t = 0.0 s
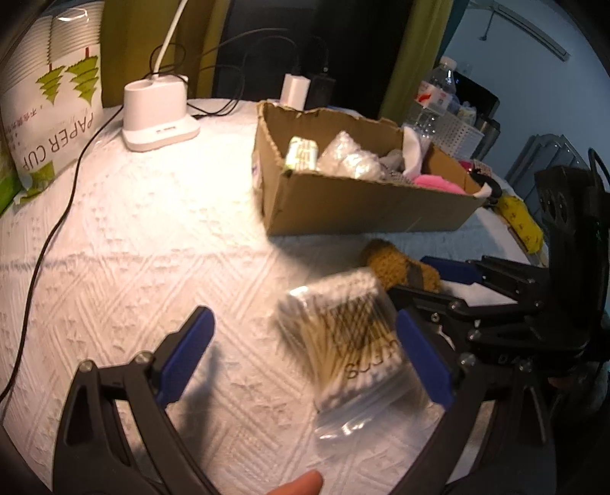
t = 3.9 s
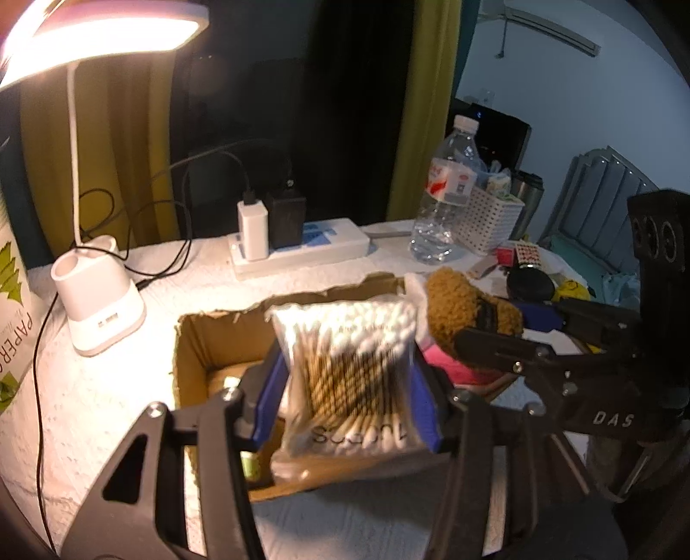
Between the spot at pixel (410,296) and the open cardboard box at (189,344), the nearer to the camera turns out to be the open cardboard box at (189,344).
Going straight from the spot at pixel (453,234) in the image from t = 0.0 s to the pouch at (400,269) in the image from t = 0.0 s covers 17 cm.
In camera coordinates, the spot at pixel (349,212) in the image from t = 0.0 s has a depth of 17 cm.
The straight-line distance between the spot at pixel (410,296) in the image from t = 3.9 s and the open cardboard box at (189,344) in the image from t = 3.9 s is 18 cm.
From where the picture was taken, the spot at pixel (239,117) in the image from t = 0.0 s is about 32 cm away.
